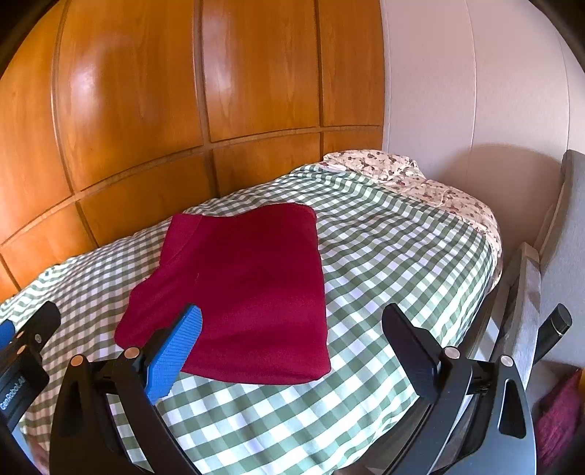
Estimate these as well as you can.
> depth from camera for the dark red garment near (248, 292)
(Unit: m) Answer in JSON.
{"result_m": 0.185}
> Give the pixel coordinates of the floral sheet. Answer in JSON.
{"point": [421, 183]}
> Locate a green-and-white checked bed cover with one point. Answer in JSON.
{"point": [395, 255]}
